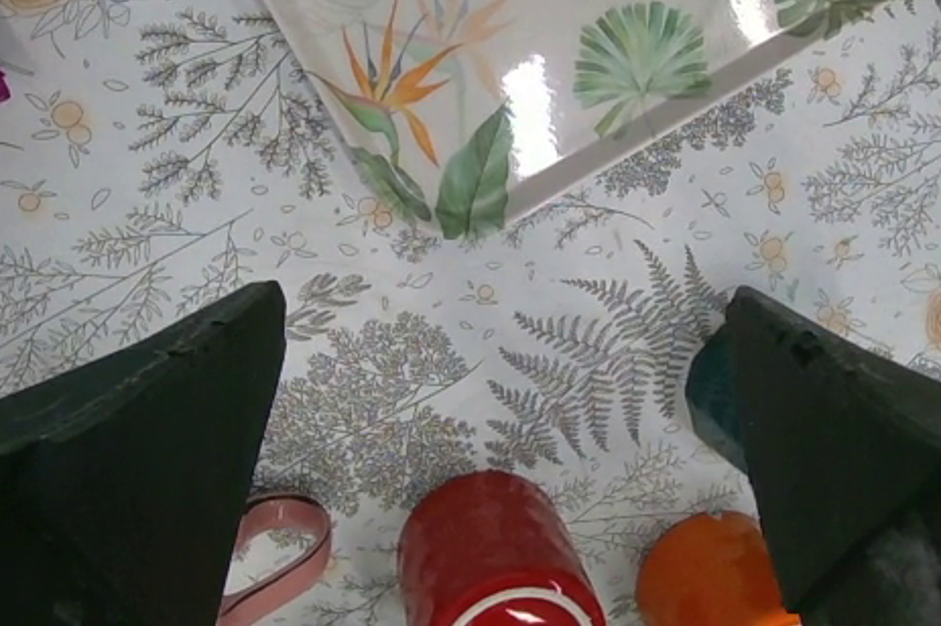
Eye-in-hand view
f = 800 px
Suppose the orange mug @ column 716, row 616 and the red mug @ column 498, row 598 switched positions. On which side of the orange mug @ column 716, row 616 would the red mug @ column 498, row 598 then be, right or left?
right

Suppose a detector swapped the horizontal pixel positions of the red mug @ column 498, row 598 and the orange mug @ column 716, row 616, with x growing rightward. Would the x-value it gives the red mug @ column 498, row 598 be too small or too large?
too large

